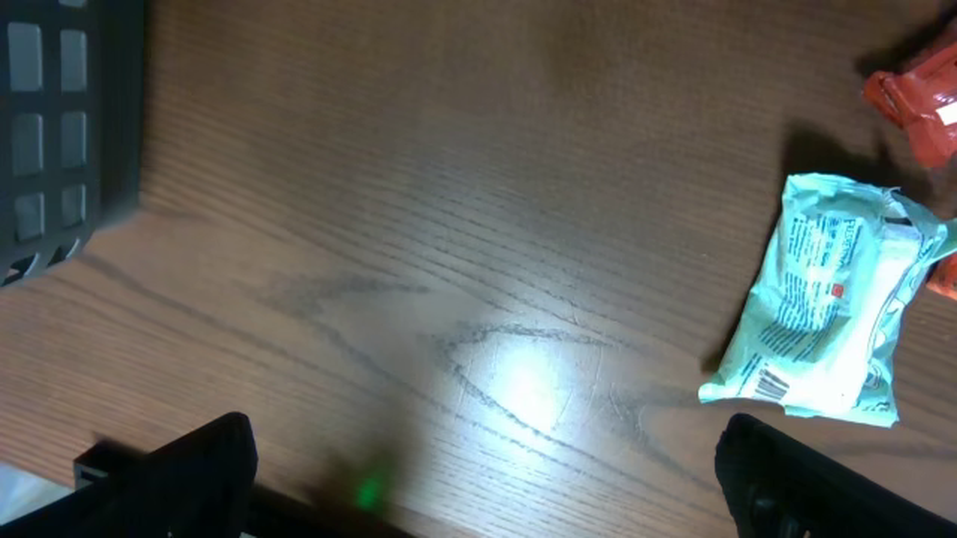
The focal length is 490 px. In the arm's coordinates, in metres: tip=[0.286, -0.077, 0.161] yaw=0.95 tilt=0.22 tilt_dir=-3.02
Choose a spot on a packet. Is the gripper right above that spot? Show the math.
Packet: at (859, 239)
Spot straight below the gripper: (530, 239)
Gap right in the picture ≈ 0.135 m
Gap up in the picture ≈ 0.017 m
Picture right, in the arm's axes = (cos(yaw), sin(yaw)) = (cos(0.95), sin(0.95)) = (0.582, 0.813)
Picture up, in the arm's axes = (-sin(yaw), cos(yaw)) = (-0.813, 0.582)
Move = gap right · picture right + gap up · picture up = 0.135 · (0.582, 0.813) + 0.017 · (-0.813, 0.582) = (0.065, 0.120) m
Goal = tip + move = (0.286, -0.077) + (0.065, 0.120) = (0.351, 0.043) m
Length of the move = √(0.065² + 0.120²) = 0.136 m
Lined up (within 0.02 m)? 0.136 ≥ 0.02, so no
